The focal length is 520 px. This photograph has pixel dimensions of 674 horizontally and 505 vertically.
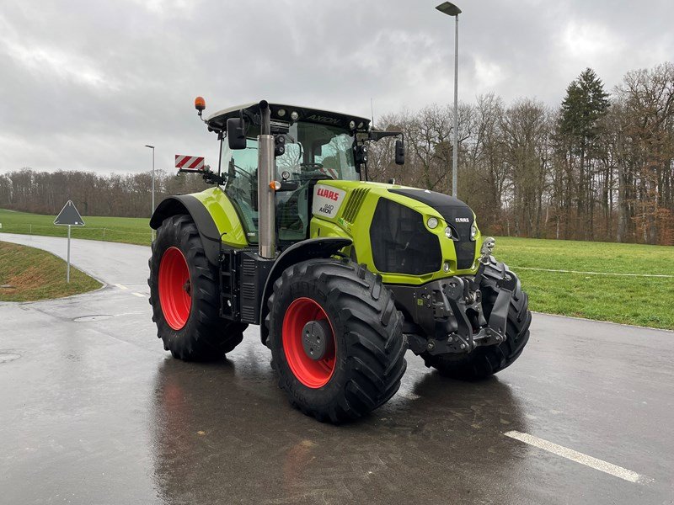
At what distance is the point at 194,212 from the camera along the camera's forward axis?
582cm

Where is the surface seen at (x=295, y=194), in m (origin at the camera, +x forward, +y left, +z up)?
(5.18, 0.41, 0.58)

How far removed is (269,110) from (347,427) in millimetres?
2918

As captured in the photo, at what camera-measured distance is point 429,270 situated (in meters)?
4.25

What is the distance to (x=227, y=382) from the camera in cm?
517

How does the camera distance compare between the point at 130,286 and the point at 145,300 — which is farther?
the point at 130,286

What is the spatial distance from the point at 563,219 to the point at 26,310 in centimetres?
4409

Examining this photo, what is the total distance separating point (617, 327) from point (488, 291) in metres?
4.69

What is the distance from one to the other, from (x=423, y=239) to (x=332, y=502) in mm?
2143

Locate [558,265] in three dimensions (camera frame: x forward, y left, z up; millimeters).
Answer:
(17750, -7539, -443)

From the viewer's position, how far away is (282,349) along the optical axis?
4.44 metres

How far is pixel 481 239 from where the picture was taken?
16.1ft

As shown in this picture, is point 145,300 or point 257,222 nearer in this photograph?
point 257,222

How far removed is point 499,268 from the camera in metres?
5.12

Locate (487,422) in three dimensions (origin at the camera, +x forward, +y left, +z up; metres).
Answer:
(4.12, -1.19, -1.34)

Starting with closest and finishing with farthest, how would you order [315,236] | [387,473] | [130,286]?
1. [387,473]
2. [315,236]
3. [130,286]

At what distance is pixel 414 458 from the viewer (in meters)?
3.47

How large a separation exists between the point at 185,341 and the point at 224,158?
212 cm

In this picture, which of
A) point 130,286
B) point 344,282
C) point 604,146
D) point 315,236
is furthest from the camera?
point 604,146

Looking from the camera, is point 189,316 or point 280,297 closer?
point 280,297

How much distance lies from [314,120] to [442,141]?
37014 millimetres

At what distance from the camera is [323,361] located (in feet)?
14.6

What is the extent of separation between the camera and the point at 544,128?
44.9 m
